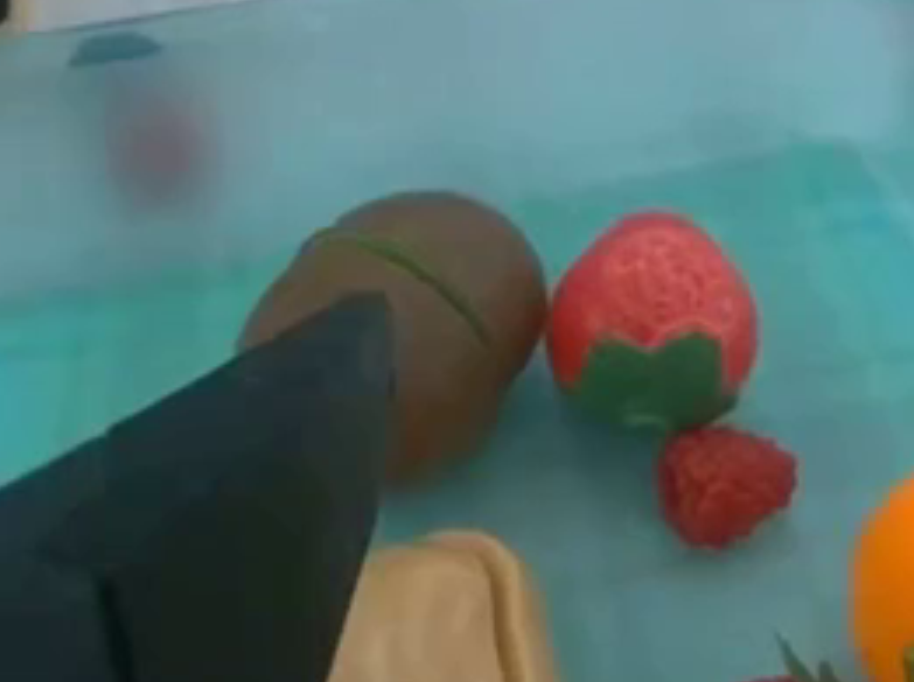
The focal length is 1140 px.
Query: Should I tell a person facing the camera to turn to their left from the strawberry at (x=723, y=466) to find the brown kiwi at (x=425, y=250)? Answer in JSON.
Result: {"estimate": "no"}
Query: Suppose the left side of the image were blacked out. Would the strawberry at (x=723, y=466) be hidden? Answer in JSON.
Result: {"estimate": "no"}
